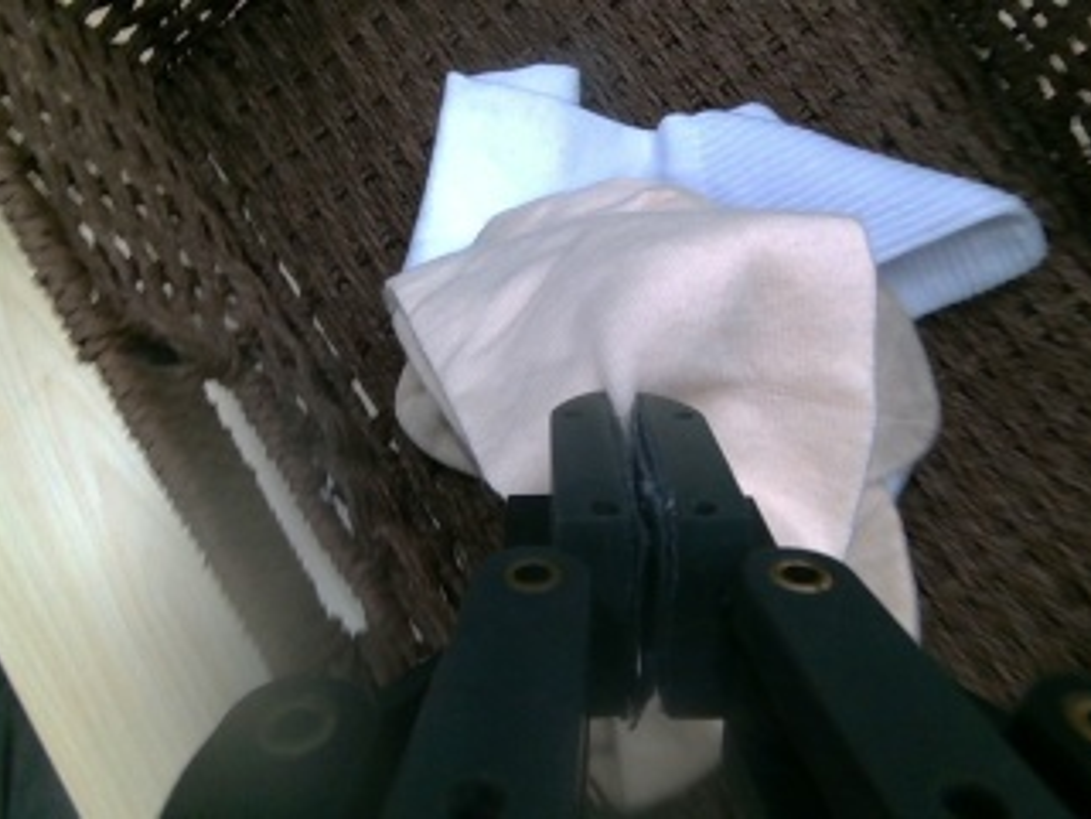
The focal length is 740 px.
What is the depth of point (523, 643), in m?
0.061
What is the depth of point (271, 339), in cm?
21.8
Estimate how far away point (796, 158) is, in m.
0.224
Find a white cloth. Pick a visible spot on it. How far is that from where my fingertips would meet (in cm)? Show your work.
Where the fingertips would meet: pixel (613, 451), depth ≈ 11.2 cm
White cloth: pixel (526, 145), depth ≈ 25.0 cm
Forward = object depth - fingertip depth = 25.0 - 11.2 = 13.8 cm
Right of the fingertips ≈ -1.8 cm
Down from the fingertips ≈ -9.5 cm
Total distance = √(forward² + right² + down²) = √(13.8² + (-1.8)² + (-9.5)²) = 16.9 cm
